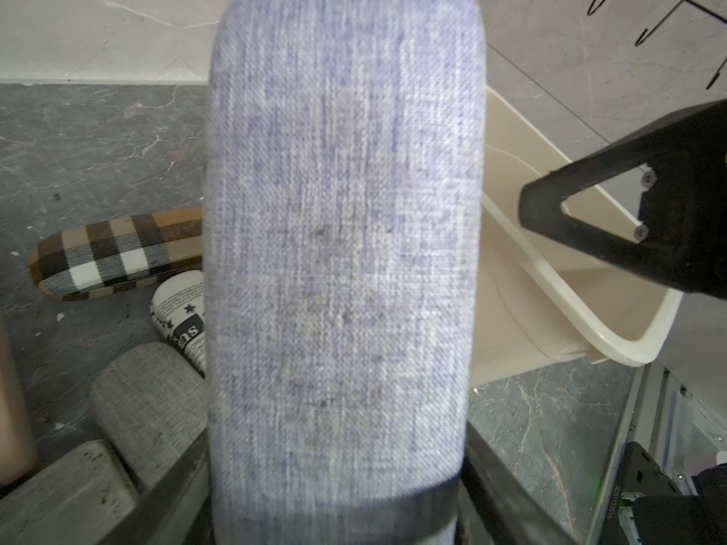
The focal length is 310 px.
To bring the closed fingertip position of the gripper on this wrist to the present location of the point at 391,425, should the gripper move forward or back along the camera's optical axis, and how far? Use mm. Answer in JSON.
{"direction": "back", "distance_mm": 30}

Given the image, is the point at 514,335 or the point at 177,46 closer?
the point at 514,335

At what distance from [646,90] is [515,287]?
43.6 centimetres

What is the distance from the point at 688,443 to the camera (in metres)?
0.472

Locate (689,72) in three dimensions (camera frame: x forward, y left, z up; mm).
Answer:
(425, -421, 244)

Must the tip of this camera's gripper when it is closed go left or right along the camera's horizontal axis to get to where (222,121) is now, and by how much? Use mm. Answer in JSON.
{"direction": "left", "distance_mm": 19}

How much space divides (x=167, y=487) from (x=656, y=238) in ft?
0.610

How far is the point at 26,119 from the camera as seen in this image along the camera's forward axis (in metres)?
0.294

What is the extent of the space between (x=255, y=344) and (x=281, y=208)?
0.087ft

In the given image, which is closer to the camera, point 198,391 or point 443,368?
point 443,368

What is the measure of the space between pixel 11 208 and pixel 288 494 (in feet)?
1.206

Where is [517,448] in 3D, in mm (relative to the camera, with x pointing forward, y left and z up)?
(350, -162, -176)

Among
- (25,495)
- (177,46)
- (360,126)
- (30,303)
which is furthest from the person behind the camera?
(177,46)

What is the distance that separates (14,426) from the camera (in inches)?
5.95

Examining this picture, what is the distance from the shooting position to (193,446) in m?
0.079

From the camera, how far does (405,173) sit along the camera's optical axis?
0.190 ft

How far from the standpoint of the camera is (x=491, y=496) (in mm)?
73

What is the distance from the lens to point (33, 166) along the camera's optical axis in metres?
0.274

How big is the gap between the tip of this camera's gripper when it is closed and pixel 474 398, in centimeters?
30.5

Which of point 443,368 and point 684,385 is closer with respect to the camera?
point 443,368

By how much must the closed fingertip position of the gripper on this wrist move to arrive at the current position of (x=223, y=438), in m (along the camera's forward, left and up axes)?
(-0.031, 0.023, 0.012)

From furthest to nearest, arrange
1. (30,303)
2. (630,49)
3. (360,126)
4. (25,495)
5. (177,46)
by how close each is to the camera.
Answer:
(630,49), (177,46), (30,303), (25,495), (360,126)

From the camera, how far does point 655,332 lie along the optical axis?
23.6 centimetres

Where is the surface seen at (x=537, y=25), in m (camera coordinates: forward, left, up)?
(0.507, -0.280, 0.378)

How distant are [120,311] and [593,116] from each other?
67.6cm

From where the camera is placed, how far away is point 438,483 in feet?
0.234
